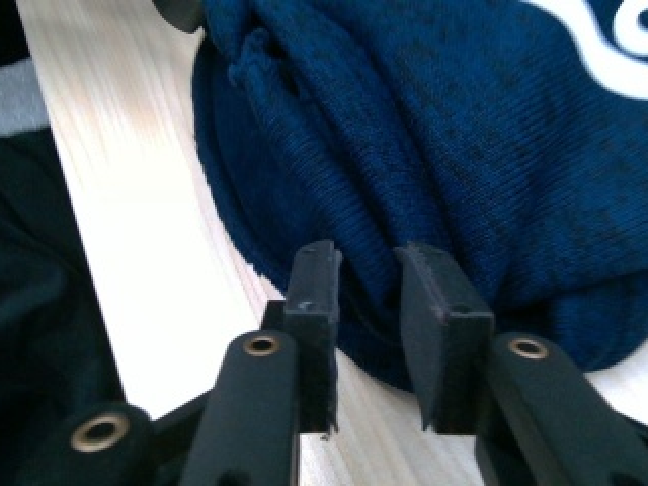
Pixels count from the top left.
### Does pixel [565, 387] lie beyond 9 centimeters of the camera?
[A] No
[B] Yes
A

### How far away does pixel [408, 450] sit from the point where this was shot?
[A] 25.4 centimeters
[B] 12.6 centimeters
B

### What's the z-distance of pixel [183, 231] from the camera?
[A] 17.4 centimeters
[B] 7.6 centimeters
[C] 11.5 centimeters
A

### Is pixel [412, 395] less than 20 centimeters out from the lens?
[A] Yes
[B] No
A

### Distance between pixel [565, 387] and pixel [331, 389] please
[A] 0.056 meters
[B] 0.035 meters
B

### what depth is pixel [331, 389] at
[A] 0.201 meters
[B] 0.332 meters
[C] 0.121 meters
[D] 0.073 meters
D

